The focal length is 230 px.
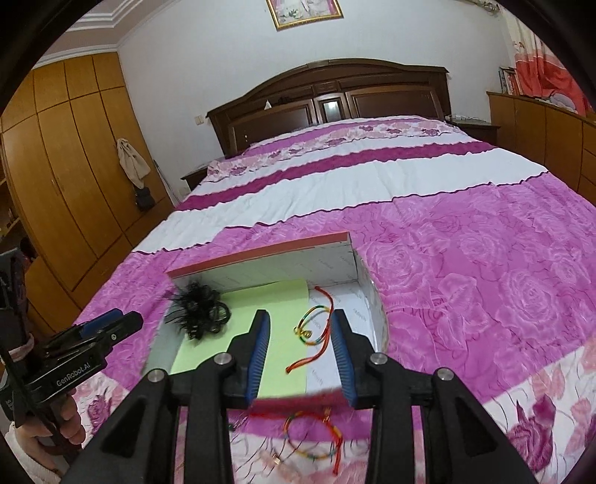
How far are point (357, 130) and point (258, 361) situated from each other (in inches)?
50.17

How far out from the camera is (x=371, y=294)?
23.0 centimetres

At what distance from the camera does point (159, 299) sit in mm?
363

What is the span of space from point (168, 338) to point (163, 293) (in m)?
0.13

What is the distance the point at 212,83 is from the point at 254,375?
86.09 inches

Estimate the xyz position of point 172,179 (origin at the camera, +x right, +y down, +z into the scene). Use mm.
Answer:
(-1350, -851, 2072)

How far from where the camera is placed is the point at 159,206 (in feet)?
6.67

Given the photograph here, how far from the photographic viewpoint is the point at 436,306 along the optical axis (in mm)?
216

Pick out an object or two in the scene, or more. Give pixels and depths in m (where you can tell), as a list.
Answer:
- multicoloured cord bracelet (315, 328)
- green sheet (279, 346): 0.251 m

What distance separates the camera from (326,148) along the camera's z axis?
38.27 inches

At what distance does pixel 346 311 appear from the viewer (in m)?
0.26

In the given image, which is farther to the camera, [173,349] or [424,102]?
[424,102]

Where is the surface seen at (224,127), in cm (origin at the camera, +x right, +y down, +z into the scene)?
(-64.2, -113.9, 167.3)

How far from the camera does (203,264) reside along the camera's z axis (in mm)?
289

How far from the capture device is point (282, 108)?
1.49 meters

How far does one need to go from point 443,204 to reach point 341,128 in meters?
1.04

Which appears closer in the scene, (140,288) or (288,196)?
(140,288)
